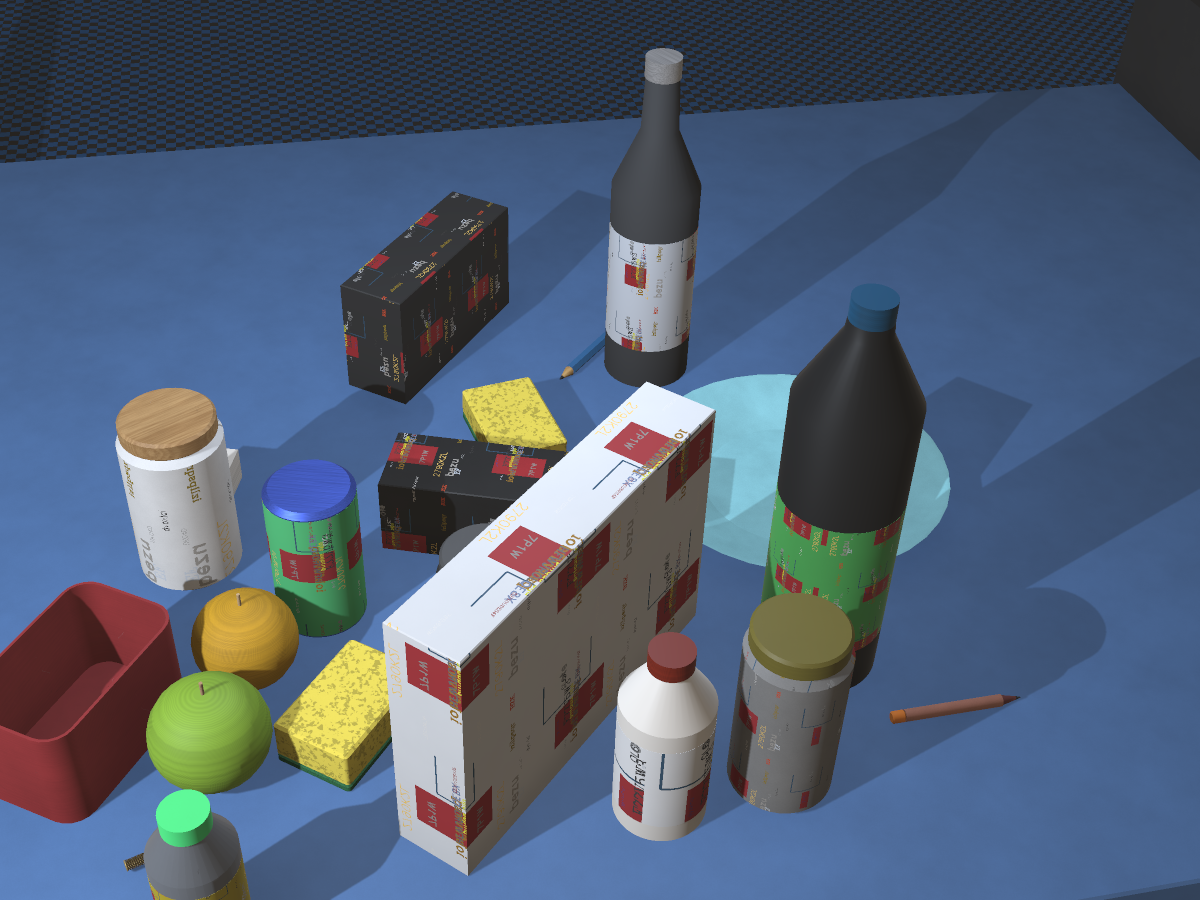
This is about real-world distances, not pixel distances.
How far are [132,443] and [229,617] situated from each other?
0.142 meters

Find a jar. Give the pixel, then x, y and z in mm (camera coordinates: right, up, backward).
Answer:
(790, 702), at (117, -155, -943)

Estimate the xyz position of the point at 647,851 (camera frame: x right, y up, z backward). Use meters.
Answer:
(0.031, -0.260, -0.991)

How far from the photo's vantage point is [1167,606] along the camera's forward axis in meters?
1.182

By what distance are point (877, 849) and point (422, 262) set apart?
635mm

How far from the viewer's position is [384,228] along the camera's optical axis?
1577 millimetres

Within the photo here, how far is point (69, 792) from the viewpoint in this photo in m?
0.976

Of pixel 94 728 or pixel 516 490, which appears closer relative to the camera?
pixel 94 728

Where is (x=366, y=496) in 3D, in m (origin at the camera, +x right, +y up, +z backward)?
(-0.191, -0.038, -1.252)

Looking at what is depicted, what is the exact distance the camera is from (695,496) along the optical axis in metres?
1.063

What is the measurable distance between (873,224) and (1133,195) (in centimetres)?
30.7

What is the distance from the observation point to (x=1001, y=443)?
4.372 feet

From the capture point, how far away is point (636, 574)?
3.357ft

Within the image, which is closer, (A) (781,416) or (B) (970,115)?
(A) (781,416)

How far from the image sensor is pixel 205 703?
98.0 centimetres

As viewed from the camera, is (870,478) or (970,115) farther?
(970,115)

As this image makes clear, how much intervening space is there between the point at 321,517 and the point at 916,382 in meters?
0.410

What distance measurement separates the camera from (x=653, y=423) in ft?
3.346
